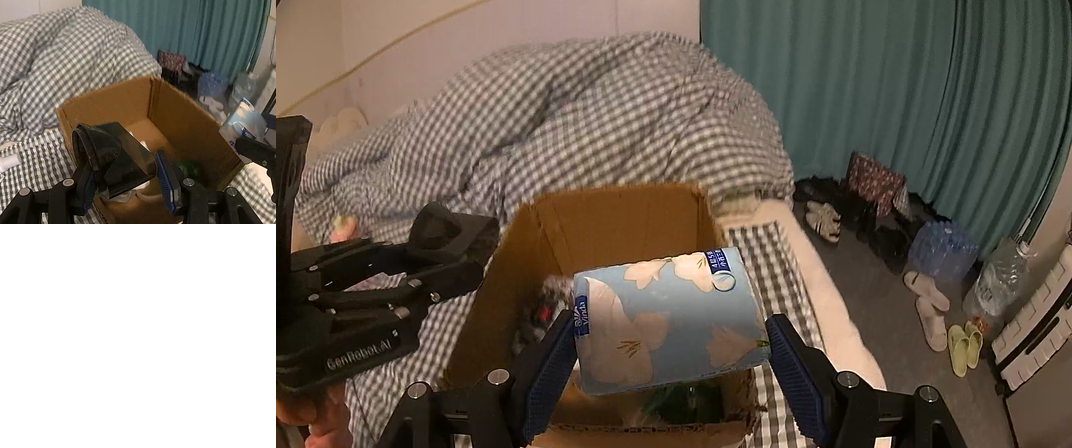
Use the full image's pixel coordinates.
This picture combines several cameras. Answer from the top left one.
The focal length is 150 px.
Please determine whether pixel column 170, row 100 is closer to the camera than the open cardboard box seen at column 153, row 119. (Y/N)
Y
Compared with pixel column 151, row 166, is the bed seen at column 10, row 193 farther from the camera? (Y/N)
Y
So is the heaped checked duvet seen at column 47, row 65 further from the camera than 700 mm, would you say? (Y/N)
N
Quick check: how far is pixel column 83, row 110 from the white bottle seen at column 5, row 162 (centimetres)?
27.2 cm
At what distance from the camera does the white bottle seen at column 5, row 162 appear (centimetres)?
26.9 cm
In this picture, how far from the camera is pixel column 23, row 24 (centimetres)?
27.3 cm
